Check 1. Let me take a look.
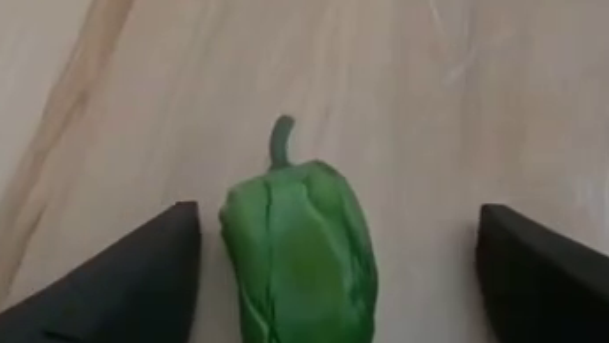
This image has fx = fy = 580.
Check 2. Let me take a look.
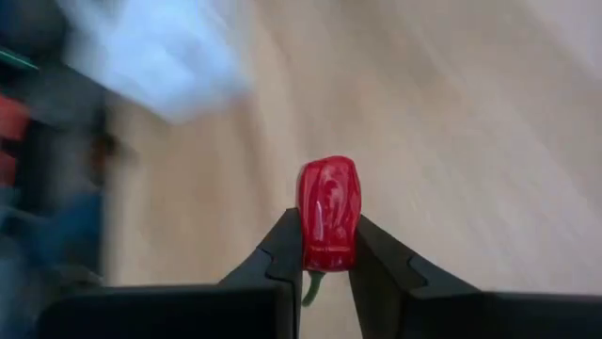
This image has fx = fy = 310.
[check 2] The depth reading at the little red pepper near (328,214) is 89 mm.
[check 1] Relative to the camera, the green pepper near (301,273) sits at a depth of 87 mm.
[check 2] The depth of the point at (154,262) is 255 mm.
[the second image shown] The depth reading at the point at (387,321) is 69 mm.
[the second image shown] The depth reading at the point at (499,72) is 199 mm.
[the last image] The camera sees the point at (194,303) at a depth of 35 mm.
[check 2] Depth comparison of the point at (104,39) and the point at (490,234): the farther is the point at (104,39).
